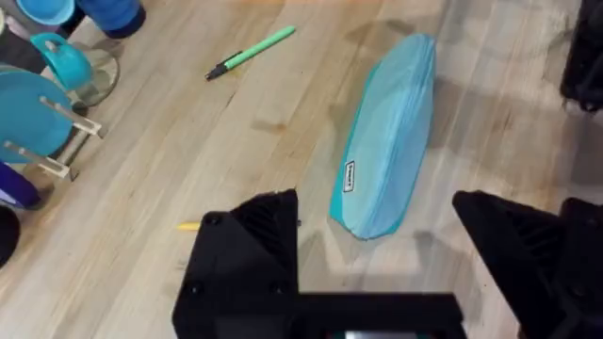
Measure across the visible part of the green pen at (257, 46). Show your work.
True size ~ 14.4 cm
Opposite edges: (205, 77), (293, 26)
Size in pixels = sqrt((293 - 205)**2 + (77 - 26)**2) = 102 px
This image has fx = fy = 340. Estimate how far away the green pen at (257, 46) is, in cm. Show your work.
Distance from the camera = focal length * true size / size in pixels = 340 * 14.4 / 102 = 48.0 cm
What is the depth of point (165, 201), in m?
0.425
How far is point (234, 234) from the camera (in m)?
0.130
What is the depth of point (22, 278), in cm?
41.6
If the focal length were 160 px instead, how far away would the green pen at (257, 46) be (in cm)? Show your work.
Distance from the camera = focal length * true size / size in pixels = 160 * 14.4 / 102 = 22.6 cm
